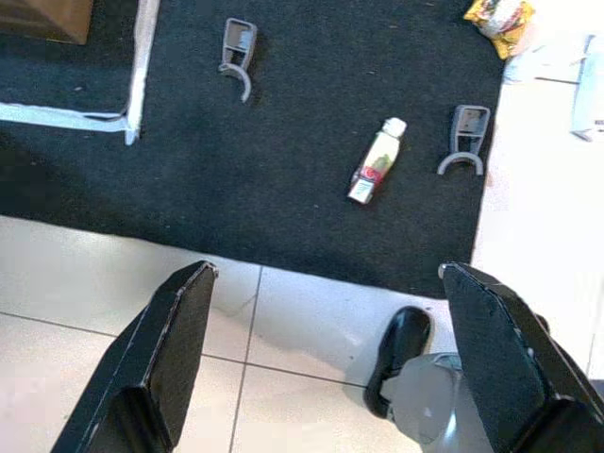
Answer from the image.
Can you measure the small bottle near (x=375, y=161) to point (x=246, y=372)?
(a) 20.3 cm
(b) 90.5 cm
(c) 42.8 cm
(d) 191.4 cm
c
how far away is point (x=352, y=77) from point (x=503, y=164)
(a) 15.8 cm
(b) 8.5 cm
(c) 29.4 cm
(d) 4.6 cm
c
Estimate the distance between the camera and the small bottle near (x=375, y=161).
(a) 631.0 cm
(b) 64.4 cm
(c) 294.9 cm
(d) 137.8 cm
b
